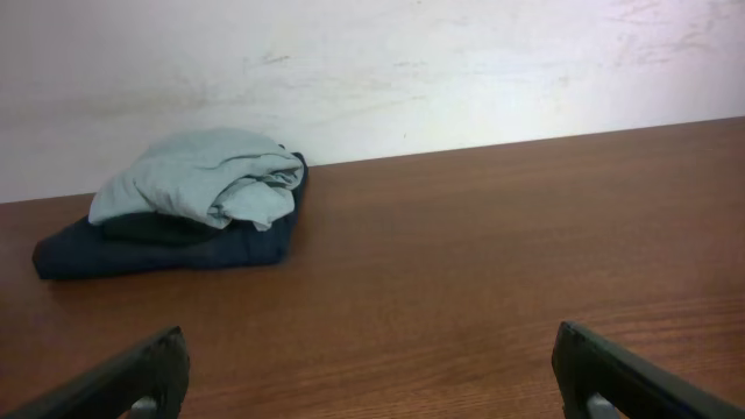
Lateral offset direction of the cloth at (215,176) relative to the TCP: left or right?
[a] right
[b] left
b
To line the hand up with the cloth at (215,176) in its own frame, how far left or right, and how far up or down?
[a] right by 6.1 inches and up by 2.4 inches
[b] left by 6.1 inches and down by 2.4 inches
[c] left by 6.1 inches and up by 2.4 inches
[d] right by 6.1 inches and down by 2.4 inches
b
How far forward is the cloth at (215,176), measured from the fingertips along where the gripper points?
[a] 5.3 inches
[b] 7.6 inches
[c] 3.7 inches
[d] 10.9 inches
d
